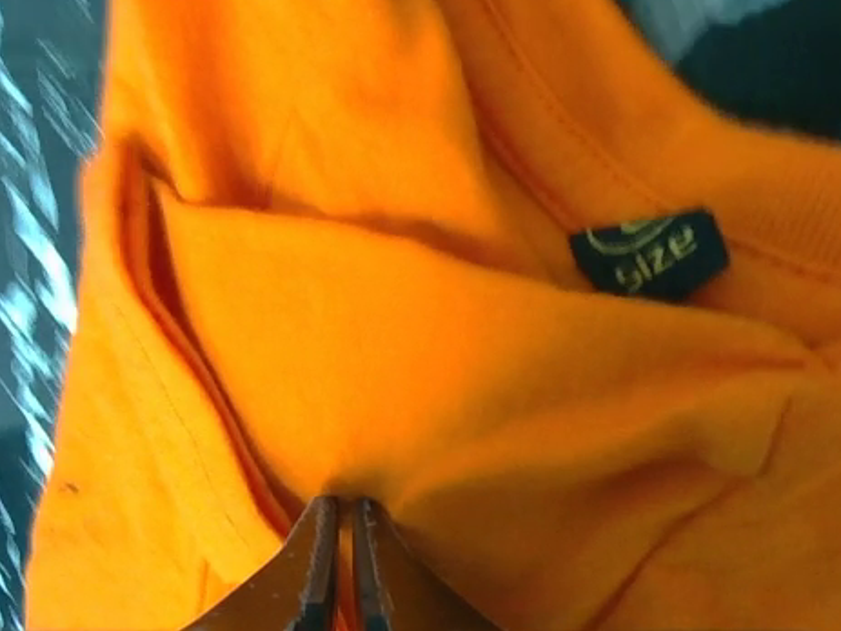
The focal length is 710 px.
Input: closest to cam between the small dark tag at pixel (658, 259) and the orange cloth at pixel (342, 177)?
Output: small dark tag
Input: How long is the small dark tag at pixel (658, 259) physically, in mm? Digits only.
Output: 19
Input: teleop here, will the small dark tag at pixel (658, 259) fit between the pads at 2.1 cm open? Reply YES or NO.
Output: YES
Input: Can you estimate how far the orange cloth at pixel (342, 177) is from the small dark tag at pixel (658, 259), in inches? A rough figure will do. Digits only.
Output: 2
